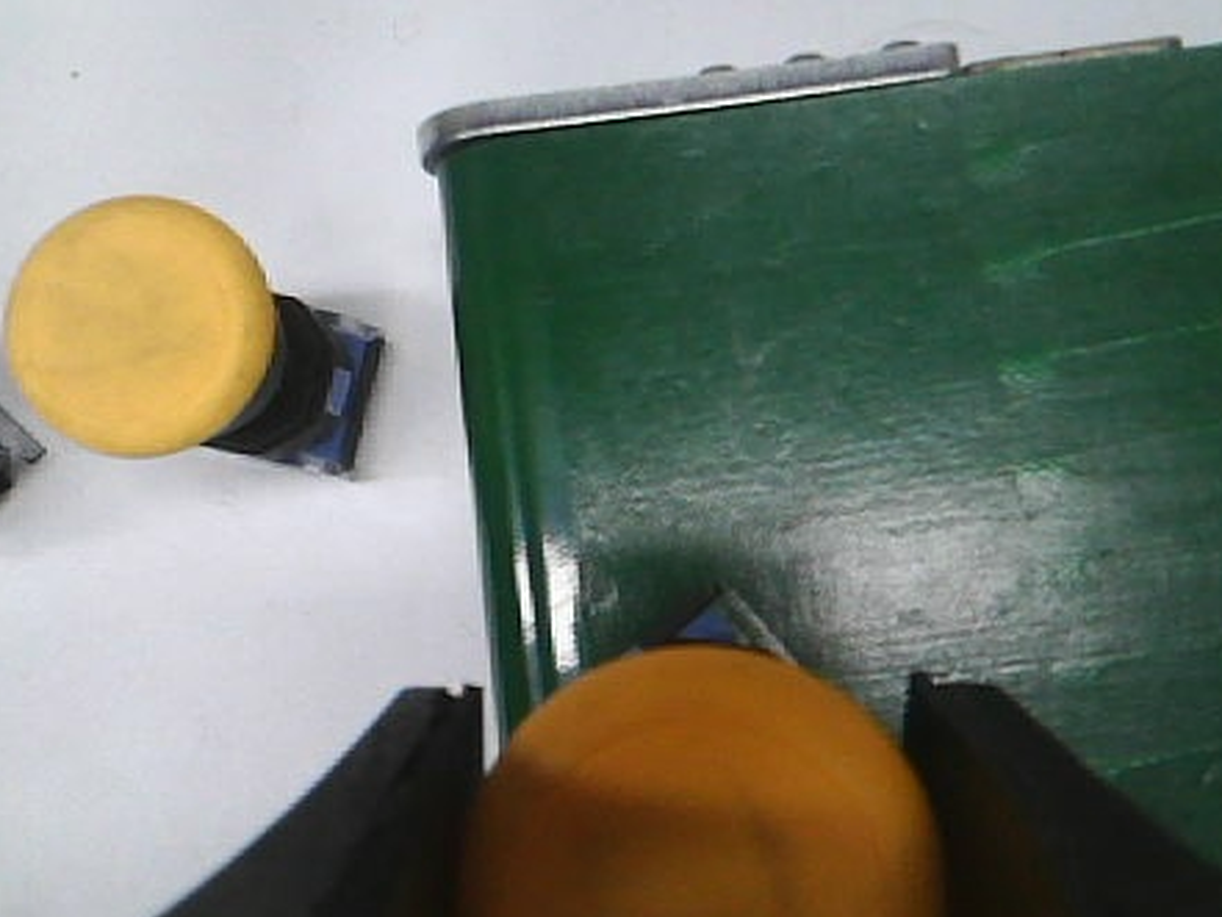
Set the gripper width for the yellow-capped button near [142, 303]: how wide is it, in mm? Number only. 38
